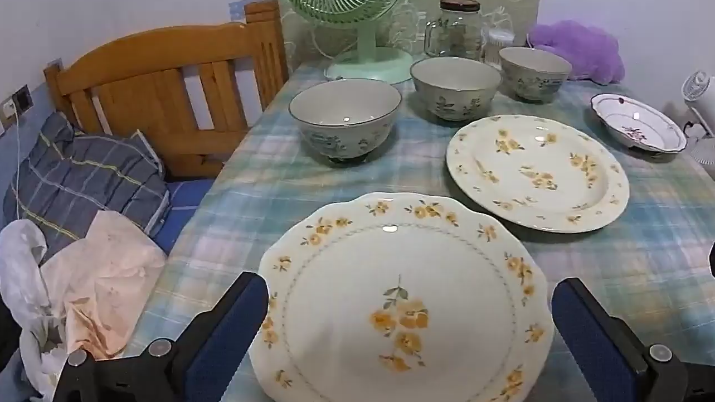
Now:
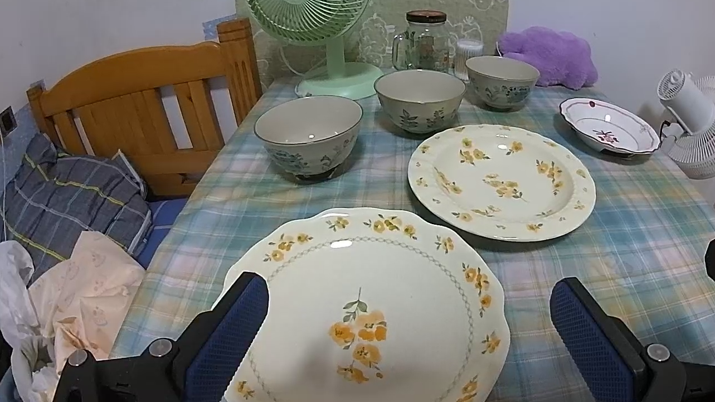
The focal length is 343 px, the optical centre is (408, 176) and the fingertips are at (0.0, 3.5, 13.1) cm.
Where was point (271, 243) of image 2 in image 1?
[309, 227]
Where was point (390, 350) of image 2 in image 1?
[432, 339]
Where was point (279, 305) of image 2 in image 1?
[316, 291]
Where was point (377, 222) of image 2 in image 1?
[418, 208]
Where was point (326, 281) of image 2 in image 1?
[365, 267]
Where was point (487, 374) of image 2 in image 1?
[531, 364]
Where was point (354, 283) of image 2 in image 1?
[394, 269]
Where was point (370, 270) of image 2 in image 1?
[410, 256]
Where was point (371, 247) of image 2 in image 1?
[411, 233]
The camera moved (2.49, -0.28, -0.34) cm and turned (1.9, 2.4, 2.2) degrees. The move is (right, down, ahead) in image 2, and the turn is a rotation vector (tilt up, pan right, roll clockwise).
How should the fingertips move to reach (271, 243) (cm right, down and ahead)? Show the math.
Same point in image 1: (309, 227)
Lens distortion: too large to triangulate
Depth: about 27.0 cm
Right of the camera: about -11.5 cm
Down from the camera: about 5.7 cm
From the fingertips = (right, down, depth) - fingertips = (-11.5, 5.7, 27.0) - (0.0, 3.5, 13.1) = (-11.5, 2.2, 13.9) cm
If I closed now, would that point be between the fingertips? no
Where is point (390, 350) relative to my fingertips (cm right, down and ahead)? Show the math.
Same point in image 1: (432, 339)
Lens distortion: too large to triangulate
Depth: about 22.2 cm
Right of the camera: about -1.2 cm
Down from the camera: about 12.4 cm
From the fingertips = (right, down, depth) - fingertips = (-1.2, 12.4, 22.2) - (0.0, 3.5, 13.1) = (-1.2, 8.9, 9.1) cm
If I closed now, would that point be between the fingertips? no
